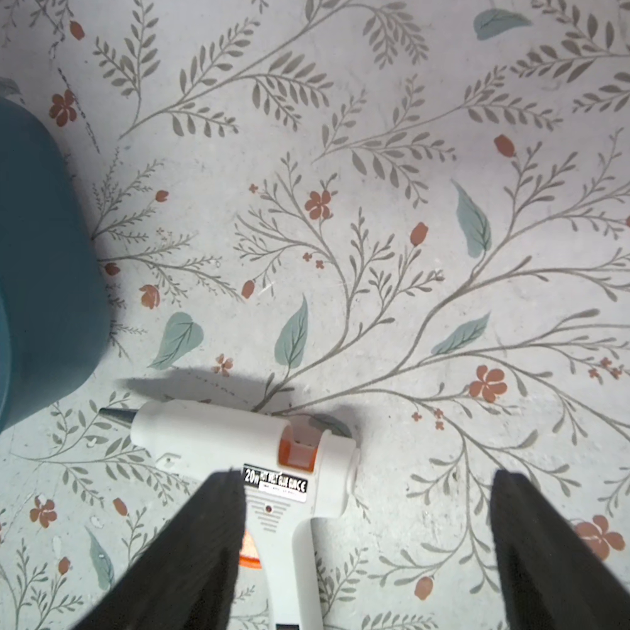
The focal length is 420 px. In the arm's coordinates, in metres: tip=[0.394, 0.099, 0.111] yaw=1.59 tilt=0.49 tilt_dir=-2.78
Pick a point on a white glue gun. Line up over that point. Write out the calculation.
White glue gun: pixel (197, 437)
Spot straight below the gripper: (406, 376)
Gap right in the image ≈ -0.091 m
Gap up in the image ≈ -0.024 m
Image right, in the arm's axes = (cos(yaw), sin(yaw)) = (cos(1.59), sin(1.59)) = (-0.019, 1.000)
Image up, in the arm's axes = (-sin(yaw), cos(yaw)) = (-1.000, -0.019)
Move = gap right × image right + gap up × image up = -0.091 × (-0.019, 1.000) + (-0.024) × (-1.000, -0.019) = (0.026, -0.091) m
Target = tip + move = (0.394, 0.099) + (0.026, -0.091) = (0.420, 0.008) m
Distance to move = √(0.026² + (-0.091)²) = 0.095 m
Lined up before the move (within 0.02 m)? 0.095 ≥ 0.02, so no
